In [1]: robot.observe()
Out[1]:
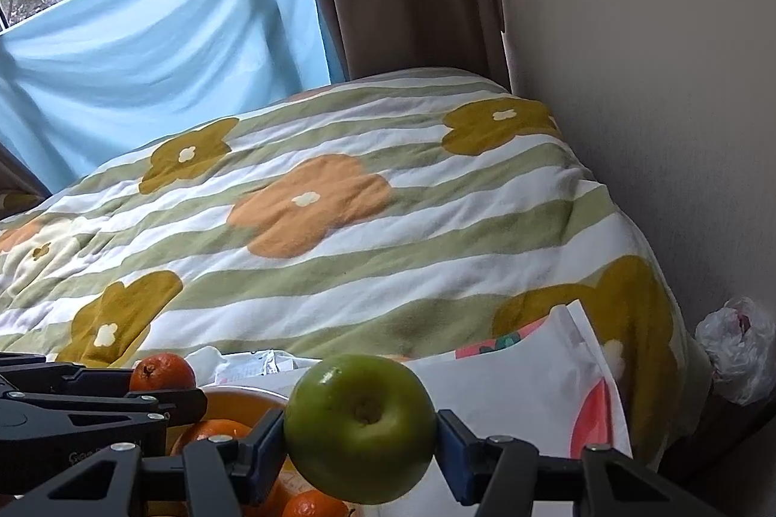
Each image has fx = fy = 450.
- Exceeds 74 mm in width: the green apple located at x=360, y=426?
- Nope
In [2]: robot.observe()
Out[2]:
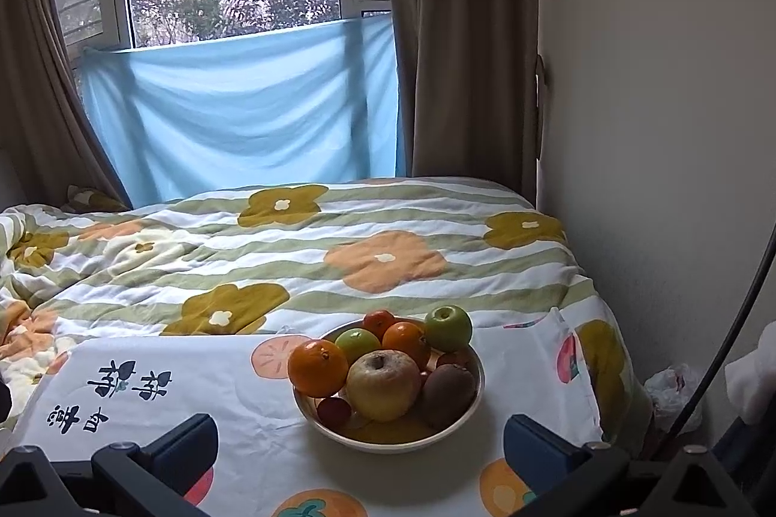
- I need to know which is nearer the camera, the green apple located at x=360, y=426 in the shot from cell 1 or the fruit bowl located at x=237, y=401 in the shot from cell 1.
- The green apple is closer.
